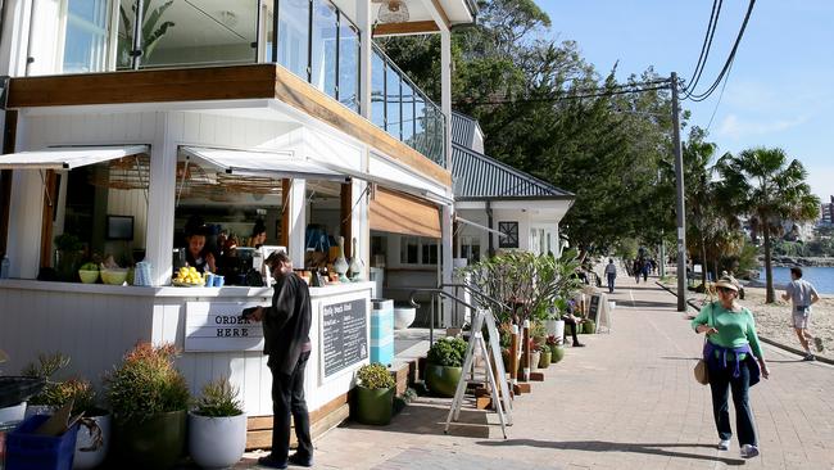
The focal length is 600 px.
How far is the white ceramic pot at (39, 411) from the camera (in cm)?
469.1
